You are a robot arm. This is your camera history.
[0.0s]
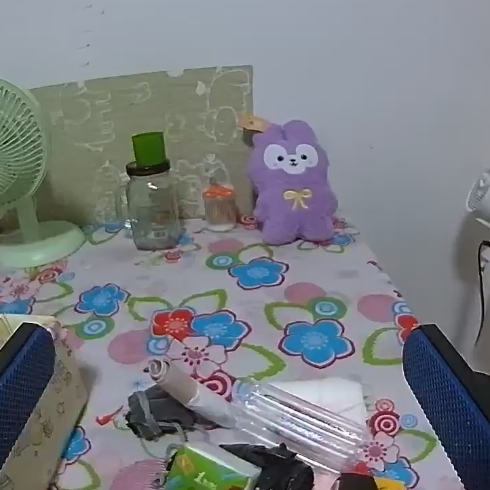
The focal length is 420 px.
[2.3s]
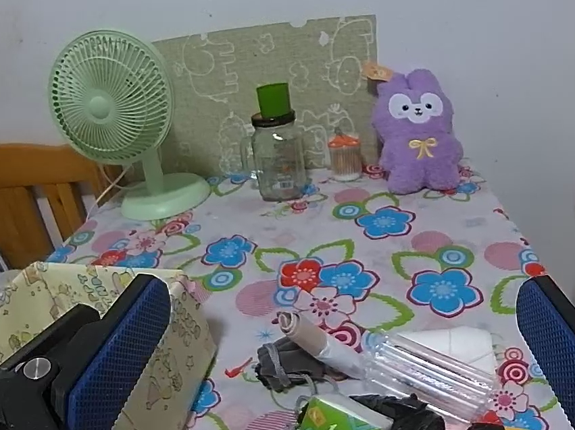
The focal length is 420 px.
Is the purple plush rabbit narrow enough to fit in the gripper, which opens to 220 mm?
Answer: Yes.
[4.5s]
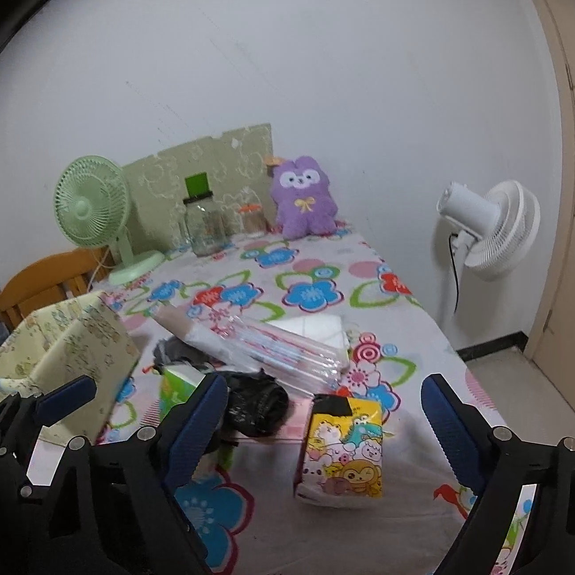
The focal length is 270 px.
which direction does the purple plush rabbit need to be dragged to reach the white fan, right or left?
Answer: Right.
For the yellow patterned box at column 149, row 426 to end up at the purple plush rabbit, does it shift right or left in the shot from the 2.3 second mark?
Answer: Right.
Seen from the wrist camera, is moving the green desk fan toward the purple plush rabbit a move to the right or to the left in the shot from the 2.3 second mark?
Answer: Right.
